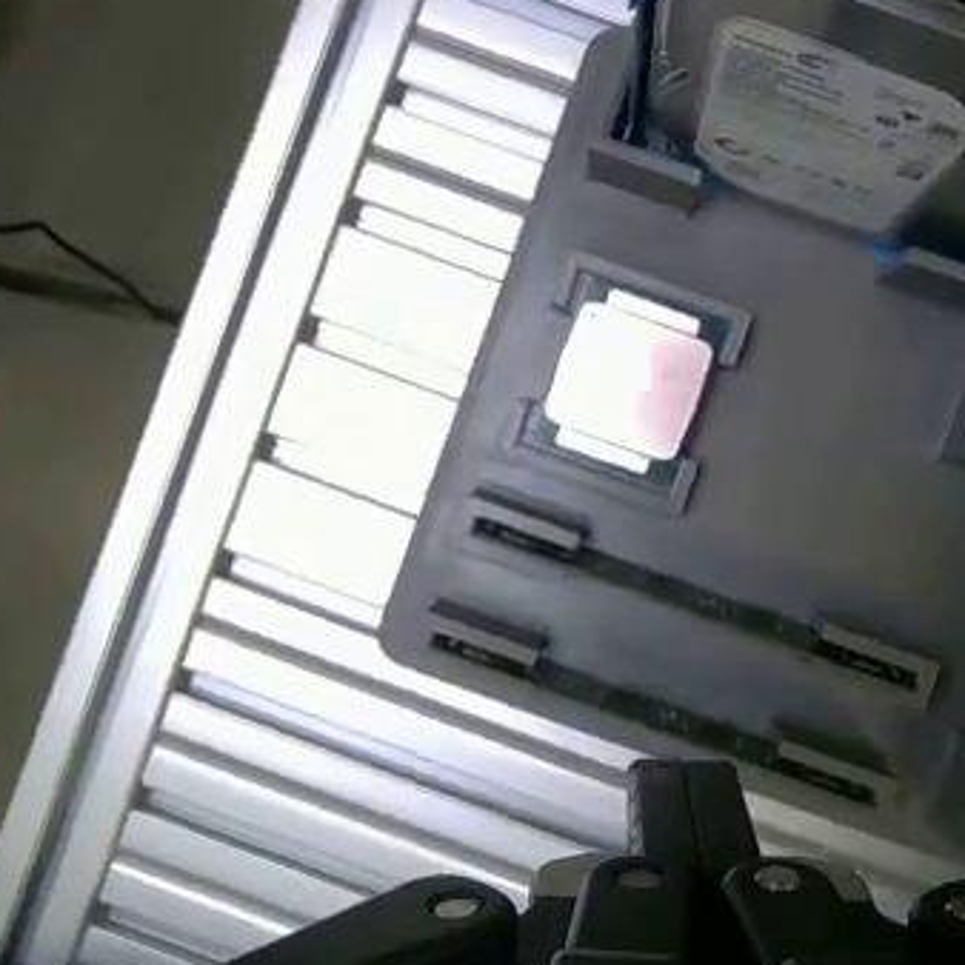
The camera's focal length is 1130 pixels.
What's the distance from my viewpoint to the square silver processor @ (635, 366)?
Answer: 33.1 cm.
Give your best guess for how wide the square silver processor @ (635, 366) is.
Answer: 4.3 cm.
